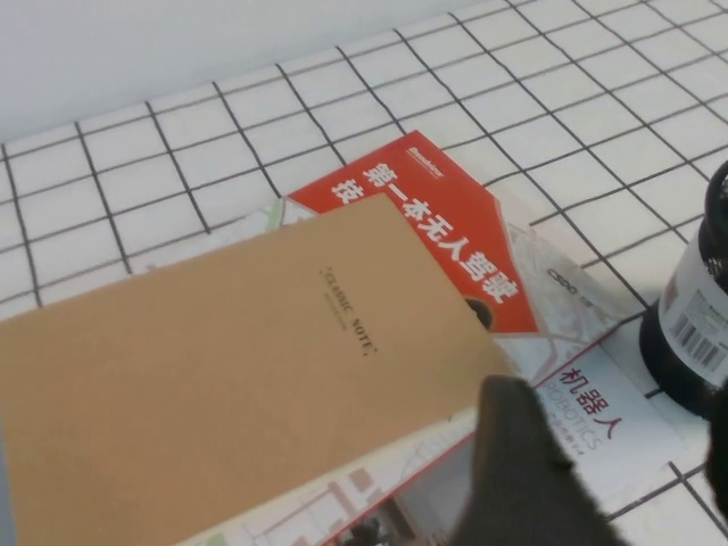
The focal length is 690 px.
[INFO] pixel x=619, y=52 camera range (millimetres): 503
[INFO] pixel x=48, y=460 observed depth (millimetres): 273
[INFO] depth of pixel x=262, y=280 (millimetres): 326
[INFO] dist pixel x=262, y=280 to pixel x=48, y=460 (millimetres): 117
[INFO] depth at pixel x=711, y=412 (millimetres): 313
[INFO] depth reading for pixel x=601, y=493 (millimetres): 297
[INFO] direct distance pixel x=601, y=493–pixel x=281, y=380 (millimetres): 145
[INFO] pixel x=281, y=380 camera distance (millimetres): 292
